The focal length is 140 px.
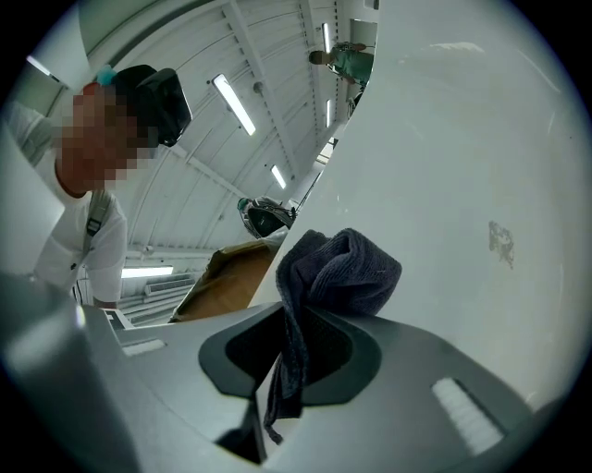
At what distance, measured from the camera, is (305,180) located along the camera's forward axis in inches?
191.99

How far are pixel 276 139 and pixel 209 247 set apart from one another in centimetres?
355.4

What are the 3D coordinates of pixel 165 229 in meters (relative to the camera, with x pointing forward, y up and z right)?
(2.111, 0.077, -2.452)

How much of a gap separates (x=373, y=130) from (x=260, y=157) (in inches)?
155.09

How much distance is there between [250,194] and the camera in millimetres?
4005

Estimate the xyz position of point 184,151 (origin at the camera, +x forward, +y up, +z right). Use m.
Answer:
(1.621, 1.242, -1.657)

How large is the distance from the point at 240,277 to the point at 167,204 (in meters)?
2.814

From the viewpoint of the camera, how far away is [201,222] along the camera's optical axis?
2858 millimetres

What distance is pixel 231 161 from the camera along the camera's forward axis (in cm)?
273.6

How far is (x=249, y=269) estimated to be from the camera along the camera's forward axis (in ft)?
0.722

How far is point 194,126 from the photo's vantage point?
1.609 meters

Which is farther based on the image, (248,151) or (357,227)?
(248,151)

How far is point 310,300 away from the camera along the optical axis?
96 mm

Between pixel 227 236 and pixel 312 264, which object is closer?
pixel 312 264

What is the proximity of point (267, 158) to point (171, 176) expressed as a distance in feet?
8.635

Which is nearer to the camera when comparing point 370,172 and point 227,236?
point 370,172

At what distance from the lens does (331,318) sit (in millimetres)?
72
